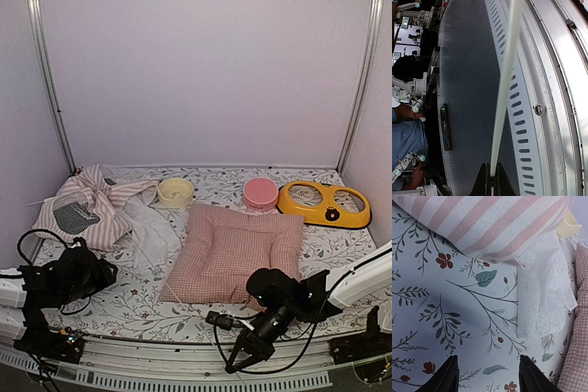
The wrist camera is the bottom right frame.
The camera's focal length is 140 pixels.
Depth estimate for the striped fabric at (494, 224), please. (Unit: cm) 8 cm
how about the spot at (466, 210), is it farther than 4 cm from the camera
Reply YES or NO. YES
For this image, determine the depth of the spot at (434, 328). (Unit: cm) 12 cm
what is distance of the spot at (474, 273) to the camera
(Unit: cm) 15 cm
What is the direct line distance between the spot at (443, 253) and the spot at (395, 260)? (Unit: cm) 5 cm
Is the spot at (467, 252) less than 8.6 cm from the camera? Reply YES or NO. NO
